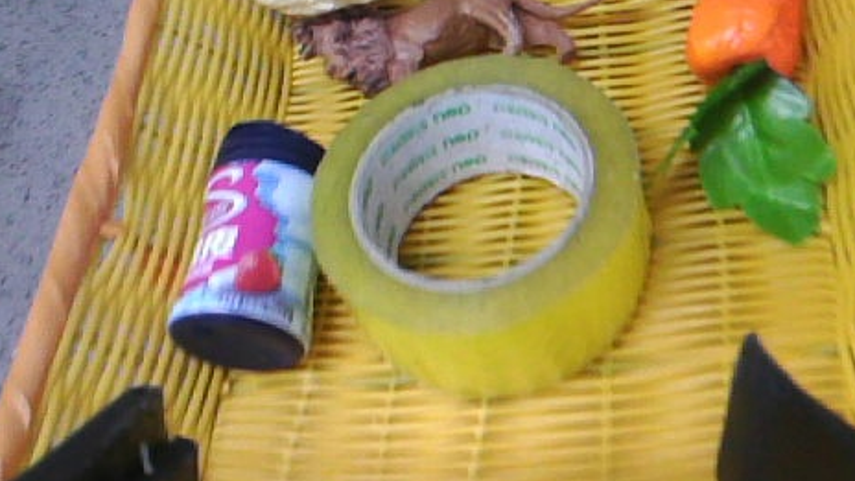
To set a block down between the tape and the carrot in the image, which side of the tape should it go on, right or left? right
The carrot lands on which side, right or left, if the image is flipped side-to-side? left
Using screen coordinates where y increases downward, is the dy needed to move a cursor from the carrot to the tape positive or negative? positive
